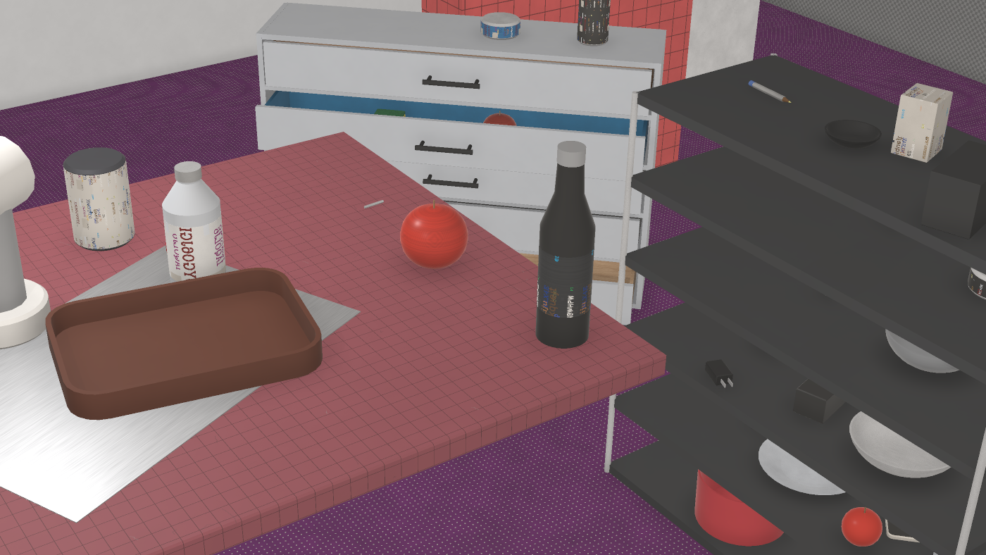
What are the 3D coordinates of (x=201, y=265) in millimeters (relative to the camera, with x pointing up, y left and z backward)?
(14, 337, -1601)

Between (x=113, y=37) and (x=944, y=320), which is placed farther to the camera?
(x=113, y=37)

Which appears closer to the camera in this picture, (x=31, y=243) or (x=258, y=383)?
(x=258, y=383)

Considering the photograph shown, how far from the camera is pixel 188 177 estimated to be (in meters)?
1.56

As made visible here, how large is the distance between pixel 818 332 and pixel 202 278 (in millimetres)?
1033

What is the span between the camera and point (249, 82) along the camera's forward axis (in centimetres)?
427.8

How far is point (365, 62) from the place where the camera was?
9.633 ft

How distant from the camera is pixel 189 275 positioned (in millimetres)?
1604

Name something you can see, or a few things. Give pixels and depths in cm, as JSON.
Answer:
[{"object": "can", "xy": [99, 198], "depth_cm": 167.0}]

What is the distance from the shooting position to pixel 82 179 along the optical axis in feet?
5.43

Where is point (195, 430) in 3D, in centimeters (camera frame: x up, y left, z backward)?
(-15.3, 29.8, -138.7)

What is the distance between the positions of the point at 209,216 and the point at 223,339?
148mm

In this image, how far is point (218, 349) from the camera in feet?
4.96

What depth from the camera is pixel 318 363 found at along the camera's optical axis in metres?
1.49

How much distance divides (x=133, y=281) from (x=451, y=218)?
385mm

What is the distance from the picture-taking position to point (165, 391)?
1.41m

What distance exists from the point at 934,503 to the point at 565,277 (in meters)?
0.87

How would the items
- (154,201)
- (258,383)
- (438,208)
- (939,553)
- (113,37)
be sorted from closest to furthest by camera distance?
(258,383) < (438,208) < (154,201) < (939,553) < (113,37)
